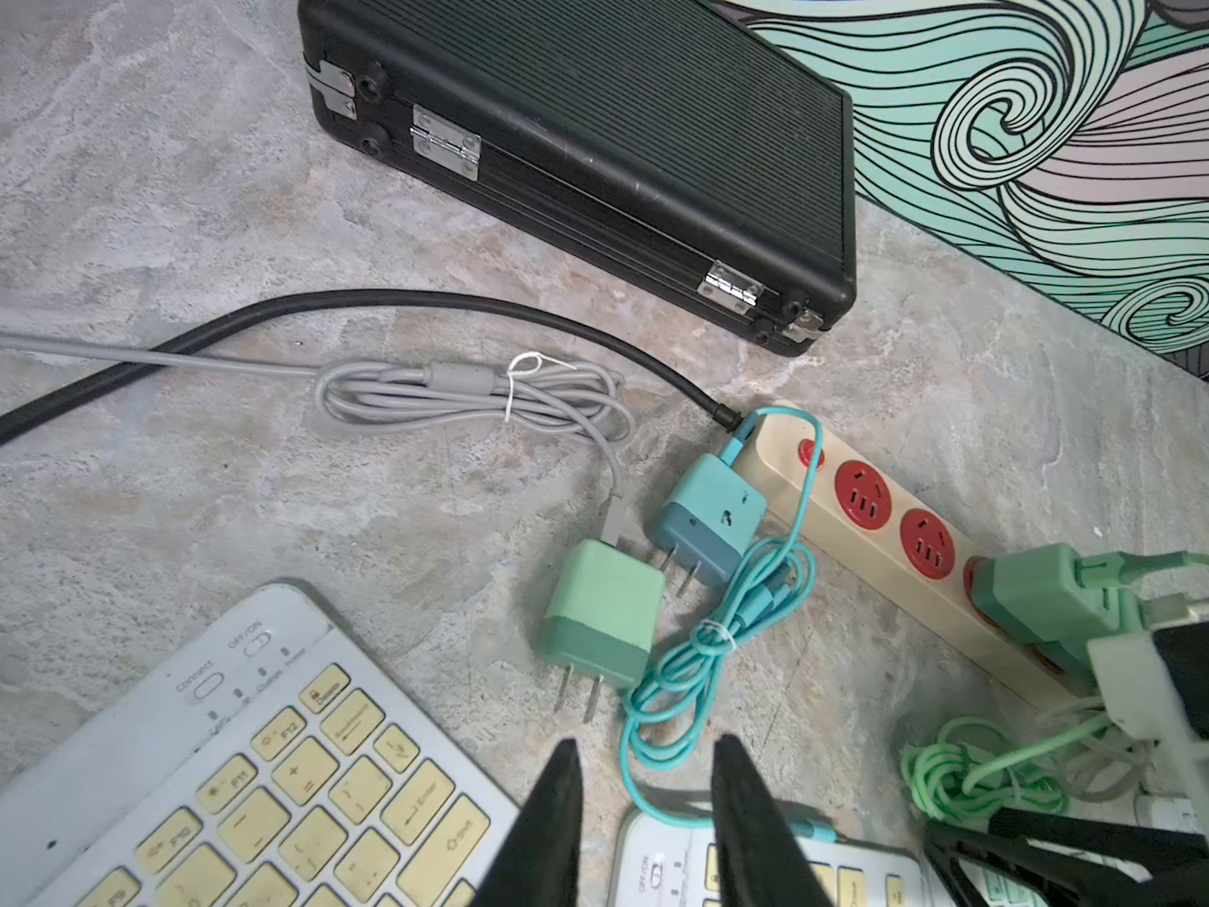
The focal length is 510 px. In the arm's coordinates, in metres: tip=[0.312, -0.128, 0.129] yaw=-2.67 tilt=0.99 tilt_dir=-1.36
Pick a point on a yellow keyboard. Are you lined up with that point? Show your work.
Yellow keyboard: pixel (327, 804)
Spot straight below the gripper: (532, 747)
Error right in the picture ≈ -0.066 m
Error up in the picture ≈ -0.015 m
Picture right, in the arm's axes = (cos(yaw), sin(yaw)) = (cos(-2.67), sin(-2.67)) = (-0.891, -0.454)
Picture up, in the arm's axes = (-sin(yaw), cos(yaw)) = (0.454, -0.891)
Move = error right * picture right + error up * picture up = -0.066 * (-0.891, -0.454) + (-0.015) * (0.454, -0.891) = (0.052, 0.043) m
New position = tip + move = (0.312, -0.128) + (0.052, 0.043) = (0.364, -0.085) m
Distance to move = sqrt(0.052^2 + 0.043^2) = 0.067 m
Lined up (within 0.02 m)? 0.067 >= 0.02, so no
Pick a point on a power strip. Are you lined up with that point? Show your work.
Power strip: pixel (871, 524)
Spot straight below the gripper: (532, 747)
Error right in the picture ≈ 0.165 m
Error up in the picture ≈ 0.098 m
Picture right, in the arm's axes = (cos(yaw), sin(yaw)) = (cos(-2.67), sin(-2.67)) = (-0.891, -0.454)
Picture up, in the arm's axes = (-sin(yaw), cos(yaw)) = (0.454, -0.891)
Move = error right * picture right + error up * picture up = 0.165 * (-0.891, -0.454) + 0.098 * (0.454, -0.891) = (-0.103, -0.162) m
New position = tip + move = (0.312, -0.128) + (-0.103, -0.162) = (0.209, -0.290) m
Distance to move = sqrt((-0.103)^2 + (-0.162)^2) = 0.192 m
Lined up (within 0.02 m)? 0.192 >= 0.02, so no
